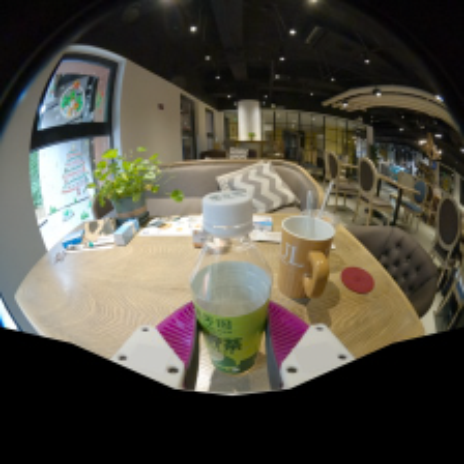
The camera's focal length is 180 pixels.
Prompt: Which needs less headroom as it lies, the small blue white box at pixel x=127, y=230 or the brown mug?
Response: the small blue white box

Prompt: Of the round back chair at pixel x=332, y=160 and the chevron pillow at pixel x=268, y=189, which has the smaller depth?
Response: the chevron pillow

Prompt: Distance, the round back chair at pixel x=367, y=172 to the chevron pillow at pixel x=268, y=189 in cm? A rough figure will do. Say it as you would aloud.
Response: one hundred sixty-two centimetres

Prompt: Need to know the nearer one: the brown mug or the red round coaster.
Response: the brown mug

